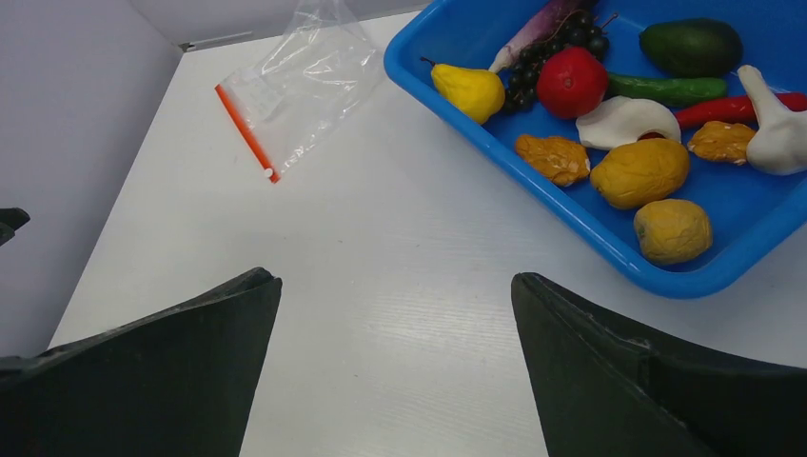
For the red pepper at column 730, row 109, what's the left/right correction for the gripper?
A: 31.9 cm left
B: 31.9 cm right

B

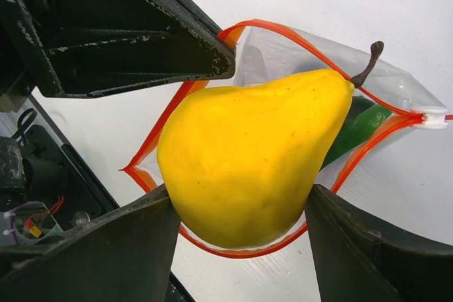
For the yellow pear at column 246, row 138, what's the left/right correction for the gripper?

0.2 cm right

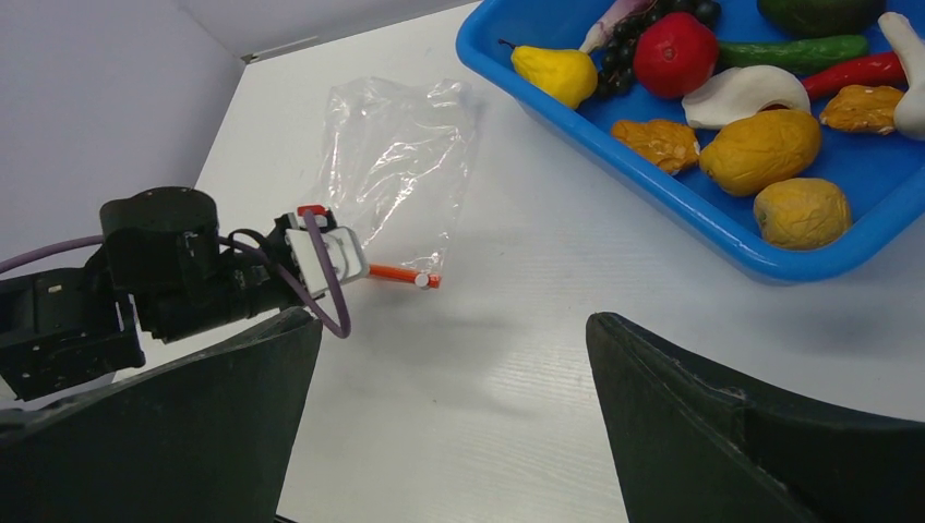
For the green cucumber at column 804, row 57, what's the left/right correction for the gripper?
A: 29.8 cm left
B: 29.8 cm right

B

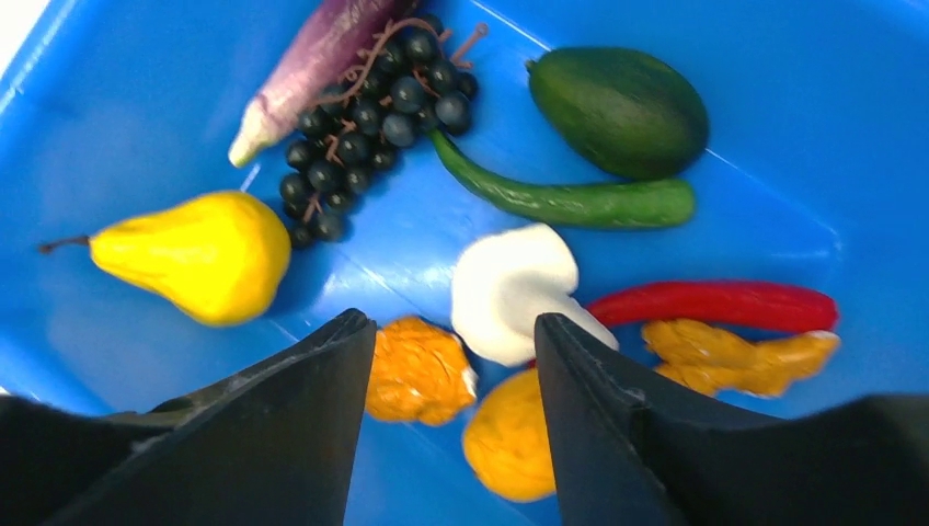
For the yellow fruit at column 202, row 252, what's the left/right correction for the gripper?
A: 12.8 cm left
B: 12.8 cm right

A

